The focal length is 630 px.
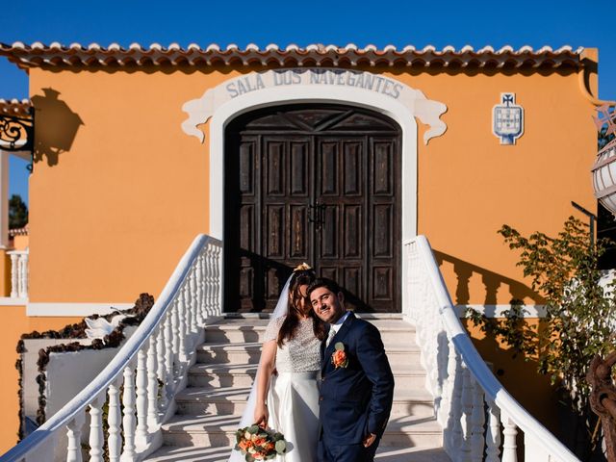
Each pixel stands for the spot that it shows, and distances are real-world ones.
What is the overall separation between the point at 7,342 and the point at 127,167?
3.12 meters

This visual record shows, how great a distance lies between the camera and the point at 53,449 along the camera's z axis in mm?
3654

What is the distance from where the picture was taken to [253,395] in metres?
4.51

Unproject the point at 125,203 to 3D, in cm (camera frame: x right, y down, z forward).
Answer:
(-231, -35, 802)

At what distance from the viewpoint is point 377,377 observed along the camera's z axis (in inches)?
133

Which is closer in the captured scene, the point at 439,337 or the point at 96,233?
the point at 439,337

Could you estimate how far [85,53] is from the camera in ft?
25.3

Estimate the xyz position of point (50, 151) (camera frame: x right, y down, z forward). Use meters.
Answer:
(-3.26, -1.00, 8.00)

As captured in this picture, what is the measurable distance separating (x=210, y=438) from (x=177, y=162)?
12.8 ft

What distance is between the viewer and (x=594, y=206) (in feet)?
26.1

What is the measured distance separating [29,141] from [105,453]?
426 cm

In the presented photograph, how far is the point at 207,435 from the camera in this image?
17.3 feet

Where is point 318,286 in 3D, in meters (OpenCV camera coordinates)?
(0.06, 0.32, 3.64)

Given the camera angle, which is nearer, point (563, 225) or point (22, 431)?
point (22, 431)

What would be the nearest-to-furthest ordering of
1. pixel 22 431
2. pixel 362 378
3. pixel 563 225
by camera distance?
pixel 362 378 → pixel 22 431 → pixel 563 225

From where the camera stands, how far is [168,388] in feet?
18.4

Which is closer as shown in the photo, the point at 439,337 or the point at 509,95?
the point at 439,337

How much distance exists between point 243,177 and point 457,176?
2735mm

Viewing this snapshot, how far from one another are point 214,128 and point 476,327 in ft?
13.6

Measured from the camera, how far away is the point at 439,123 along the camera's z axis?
26.3ft

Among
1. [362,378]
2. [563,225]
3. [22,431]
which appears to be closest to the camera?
[362,378]

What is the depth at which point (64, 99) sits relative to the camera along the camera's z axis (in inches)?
314

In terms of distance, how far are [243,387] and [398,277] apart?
2.91 metres
